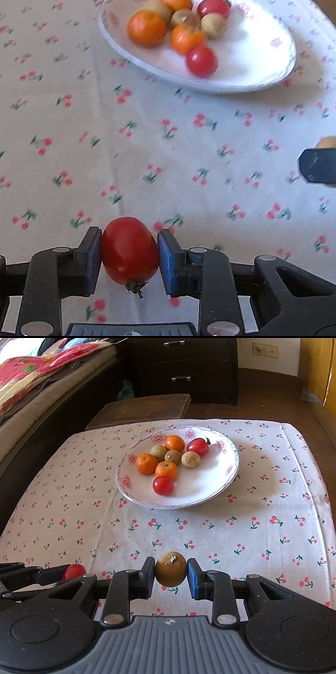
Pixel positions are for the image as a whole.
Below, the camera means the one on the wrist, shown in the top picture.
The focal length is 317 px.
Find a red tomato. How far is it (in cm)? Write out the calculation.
Pixel: (128, 243)
Opposite edges: (112, 281), (145, 225)
Apparent size = √((145 - 112)² + (281 - 225)²) = 65 px
Real size ≈ 3.1 cm
Depth = focal length × real size / apparent size = 317 × 3.1 / 65 = 15.1 cm
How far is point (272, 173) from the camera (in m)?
0.222
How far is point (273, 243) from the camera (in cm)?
19.4
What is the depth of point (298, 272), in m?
0.083
